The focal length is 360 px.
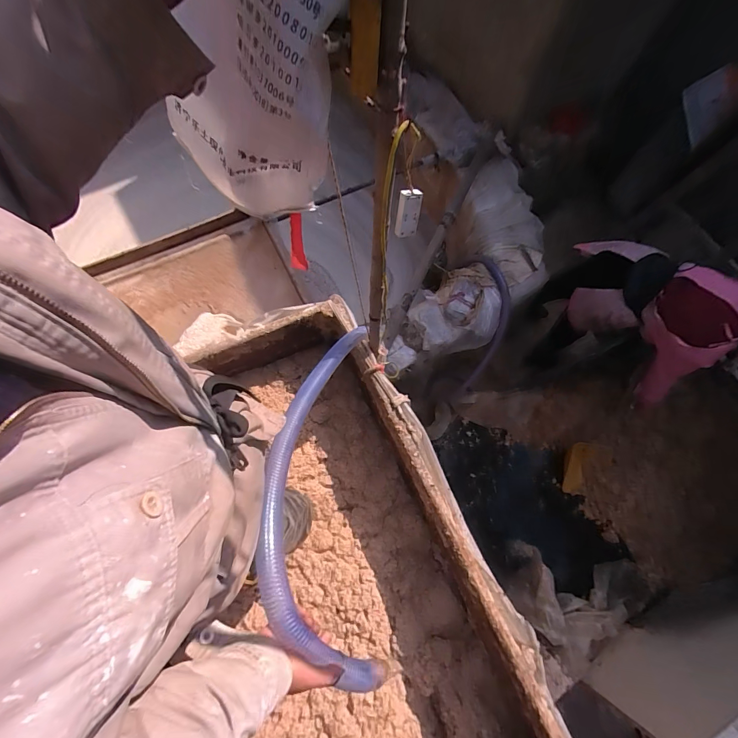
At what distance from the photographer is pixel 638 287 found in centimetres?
157.7

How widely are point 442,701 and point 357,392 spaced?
0.988 meters

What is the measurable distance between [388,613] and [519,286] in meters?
1.628

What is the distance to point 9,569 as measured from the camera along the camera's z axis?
0.145m

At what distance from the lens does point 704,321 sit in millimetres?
1468

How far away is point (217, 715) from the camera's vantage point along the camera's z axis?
0.375 m

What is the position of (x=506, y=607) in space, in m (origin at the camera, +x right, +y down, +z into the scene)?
(0.365, 0.631, 0.949)

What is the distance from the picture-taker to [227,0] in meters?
0.371

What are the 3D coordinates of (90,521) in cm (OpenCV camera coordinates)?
(-13.8, 7.6, 17.8)

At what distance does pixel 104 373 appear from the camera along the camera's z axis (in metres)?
0.235

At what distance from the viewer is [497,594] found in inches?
37.72

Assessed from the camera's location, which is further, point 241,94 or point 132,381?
point 241,94

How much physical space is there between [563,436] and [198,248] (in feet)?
7.985

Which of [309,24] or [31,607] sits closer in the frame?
[31,607]

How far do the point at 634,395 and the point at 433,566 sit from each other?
1.654 m

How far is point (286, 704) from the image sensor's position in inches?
41.47

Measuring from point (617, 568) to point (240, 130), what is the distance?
268.1 cm

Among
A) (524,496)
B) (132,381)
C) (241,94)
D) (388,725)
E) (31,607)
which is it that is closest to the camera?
(31,607)

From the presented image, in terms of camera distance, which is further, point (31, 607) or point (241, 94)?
point (241, 94)

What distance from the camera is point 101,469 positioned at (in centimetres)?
21.0

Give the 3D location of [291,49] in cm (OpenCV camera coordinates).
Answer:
(-7.6, -31.3, 35.1)

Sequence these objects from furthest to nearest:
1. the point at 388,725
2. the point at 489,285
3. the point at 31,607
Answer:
the point at 489,285
the point at 388,725
the point at 31,607

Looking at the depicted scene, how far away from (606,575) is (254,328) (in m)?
2.302
